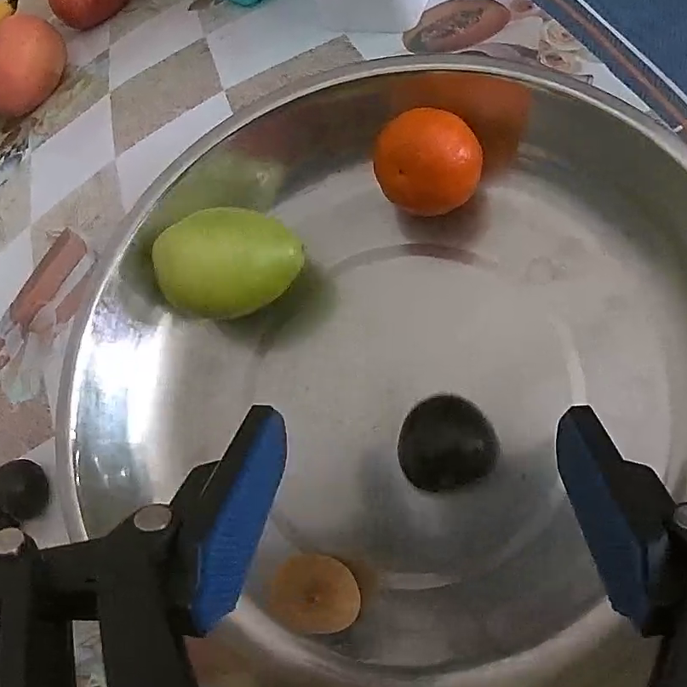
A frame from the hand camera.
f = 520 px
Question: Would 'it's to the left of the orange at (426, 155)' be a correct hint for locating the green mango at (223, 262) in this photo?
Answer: Yes

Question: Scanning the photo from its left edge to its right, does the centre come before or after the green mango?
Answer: After

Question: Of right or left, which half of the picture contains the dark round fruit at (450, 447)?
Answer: Right

